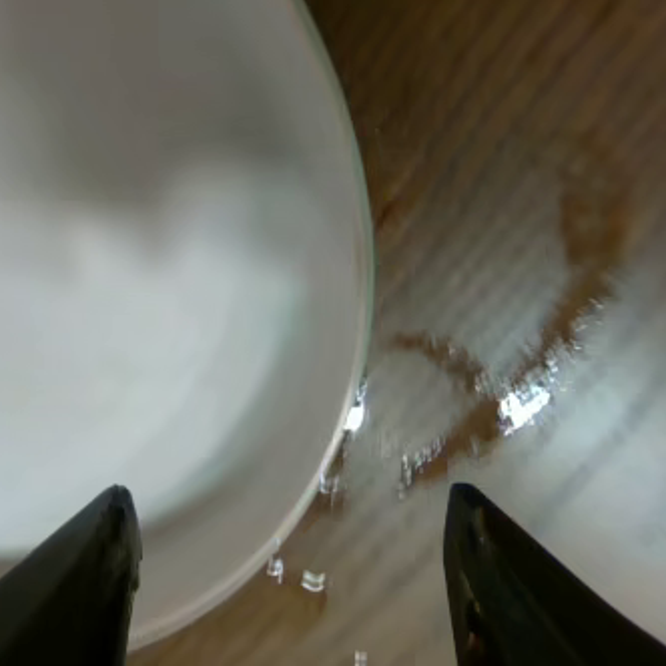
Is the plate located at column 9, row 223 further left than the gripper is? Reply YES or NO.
YES

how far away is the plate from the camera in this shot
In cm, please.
Around 13.2 cm.

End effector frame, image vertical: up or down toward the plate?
Go up.

